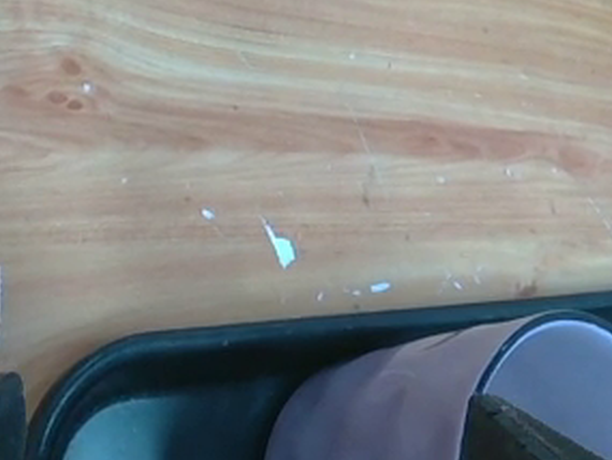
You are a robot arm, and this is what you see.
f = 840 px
**Is it more than 40 cm from the camera to the spot at pixel column 583, row 392? (Y/N)**
N.

**Range to the spot at pixel column 1, row 31? No need to be exact.**
Looks like 23 cm.

**How far away does the spot at pixel column 351, row 435 sit from the point where this was shot? No need to be exact.**
The depth is 21 cm.

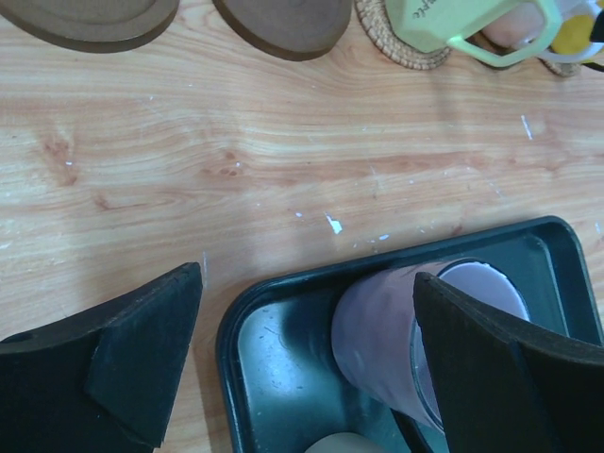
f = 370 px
**Is it more than 20 cm from the camera to the spot at pixel column 556, row 107? (Y/N)**
Y.

**Range to the spot at pixel column 548, row 224? No need to be exact.**
Looks like 33 cm.

**How far away does the spot at pixel column 476, row 369 sit from the point where this was shot? No need to be exact.**
The depth is 9 cm.

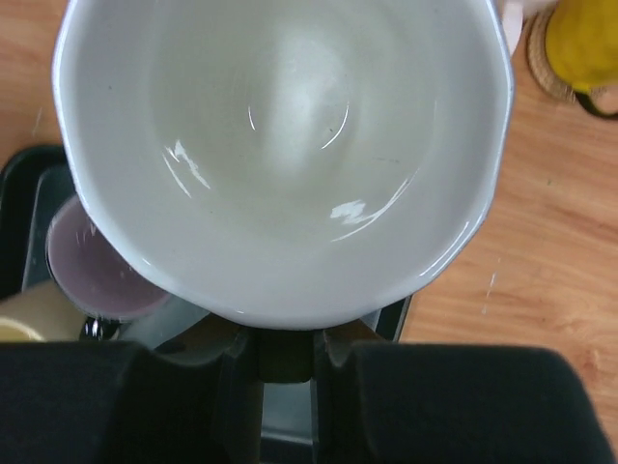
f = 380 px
**Is it more than 7 cm from the camera to the spot at pixel column 188, row 78? (Y/N)**
Y.

**Range to the spot at pixel column 120, row 266? No need to be exact.**
Looks like 27 cm.

**How far away does the spot at pixel column 294, row 240 sit from the point where this was shot? No need to be exact.**
The depth is 10 cm.

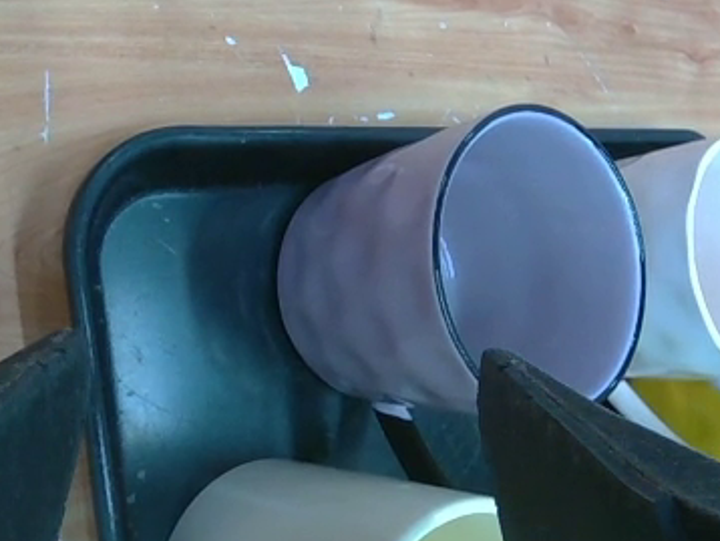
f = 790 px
**Is it more than 40 cm from the camera to the spot at pixel column 101, row 445? (Y/N)**
N.

**Range to the spot at pixel column 511, row 99? No need to be exact.**
Looks like 35 cm.

**How far away does the spot at pixel column 31, row 232 sit from the point where this was shot? No need to be exact.**
The depth is 22 cm.

